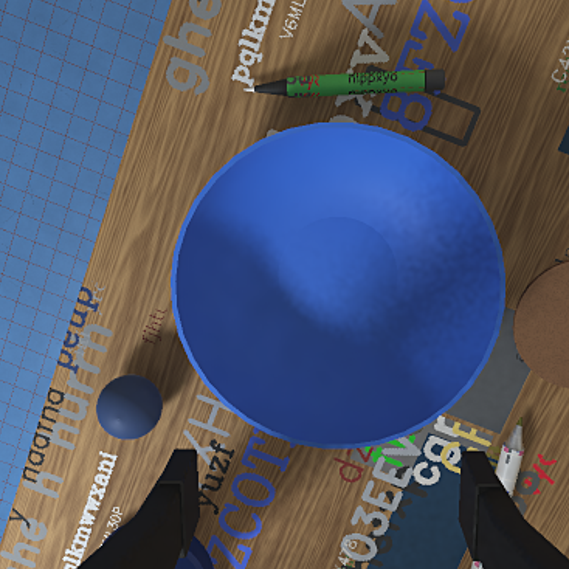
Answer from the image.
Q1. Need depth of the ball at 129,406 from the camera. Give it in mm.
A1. 418 millimeters

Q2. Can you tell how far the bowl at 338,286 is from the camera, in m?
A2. 0.425 meters

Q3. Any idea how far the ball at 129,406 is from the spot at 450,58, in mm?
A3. 298 millimeters

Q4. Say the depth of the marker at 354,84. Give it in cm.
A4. 38.9 centimeters

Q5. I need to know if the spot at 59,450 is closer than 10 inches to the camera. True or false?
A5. false

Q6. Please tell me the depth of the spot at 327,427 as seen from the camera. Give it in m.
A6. 0.406 meters

